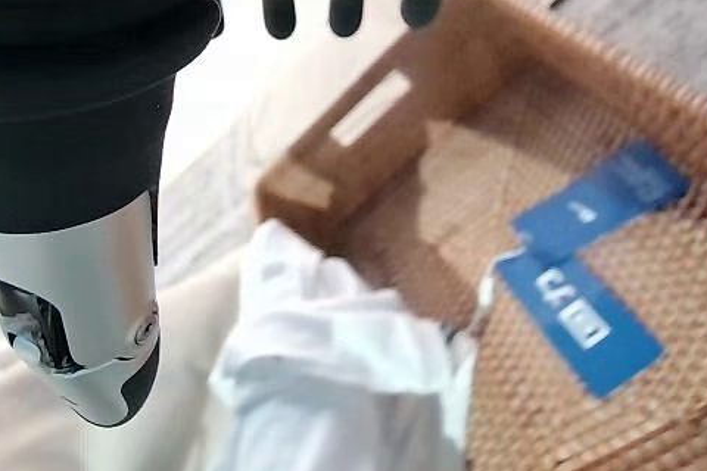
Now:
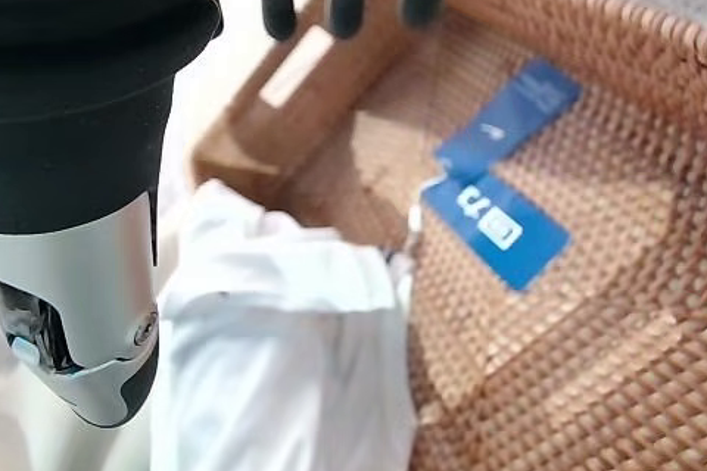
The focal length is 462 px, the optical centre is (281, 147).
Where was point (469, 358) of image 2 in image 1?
[535, 457]
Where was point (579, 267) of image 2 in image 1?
[671, 385]
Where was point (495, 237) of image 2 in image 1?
[578, 333]
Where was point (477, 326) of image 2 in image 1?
[548, 424]
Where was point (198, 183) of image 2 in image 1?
[260, 219]
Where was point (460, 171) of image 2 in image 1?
[541, 249]
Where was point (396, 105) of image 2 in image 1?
[473, 159]
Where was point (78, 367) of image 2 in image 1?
on the gripper
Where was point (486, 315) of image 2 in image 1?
[559, 415]
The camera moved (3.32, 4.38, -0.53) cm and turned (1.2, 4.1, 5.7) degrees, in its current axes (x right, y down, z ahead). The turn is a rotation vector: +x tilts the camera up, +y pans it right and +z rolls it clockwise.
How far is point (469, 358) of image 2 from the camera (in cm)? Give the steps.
Match in image 1: (535, 457)
Lens distortion: small
Corrected for the turn = (535, 457) rotated by (-1.2, -4.1, -5.7) degrees = (525, 434)
Disparity in y = 434 - 358 = 76 px
Pixels from centre = 434 - 147 = 287 px
Depth = (focal length * move down - pixels from centre * move ahead) / disparity = (462 * 4.38 - 287 * (-0.53)) / 76 = (2023.56 - (-152.11)) / 76 = 2175.67 / 76 = 28.6 cm
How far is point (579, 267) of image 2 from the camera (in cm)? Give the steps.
Match in image 1: (671, 385)
Lens distortion: small
Corrected for the turn = (671, 385) rotated by (-1.2, -4.1, -5.7) degrees = (642, 347)
Disparity in y = 347 - 267 = 80 px
Pixels from centre = 347 - 147 = 200 px
Depth = (focal length * move down - pixels from centre * move ahead) / disparity = (462 * 4.38 - 200 * (-0.53)) / 80 = (2023.56 - (-106)) / 80 = 2129.56 / 80 = 26.6 cm
